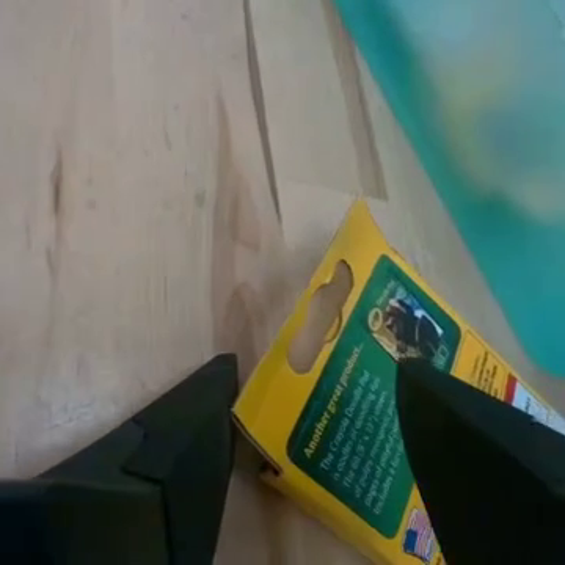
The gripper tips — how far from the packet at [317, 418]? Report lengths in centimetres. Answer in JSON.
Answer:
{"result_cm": 1.3}
